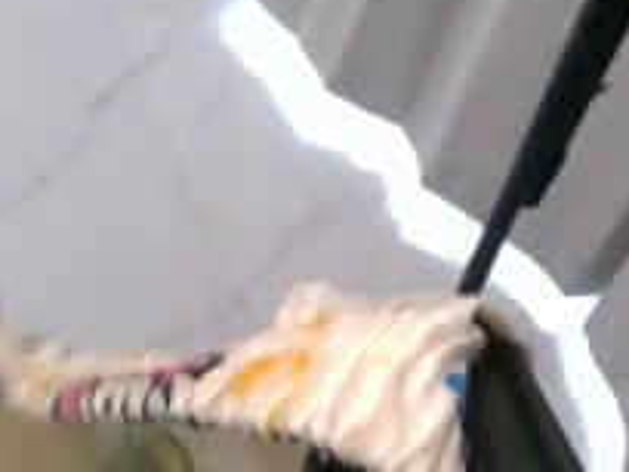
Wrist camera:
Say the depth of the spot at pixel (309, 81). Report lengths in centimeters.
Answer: 167
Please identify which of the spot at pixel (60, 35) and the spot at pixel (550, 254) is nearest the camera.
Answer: spot at pixel (550, 254)
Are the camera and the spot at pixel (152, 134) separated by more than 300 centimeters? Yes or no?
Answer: No
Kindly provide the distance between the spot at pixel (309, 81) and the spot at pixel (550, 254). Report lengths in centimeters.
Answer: 51
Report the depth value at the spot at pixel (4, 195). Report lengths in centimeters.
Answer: 139
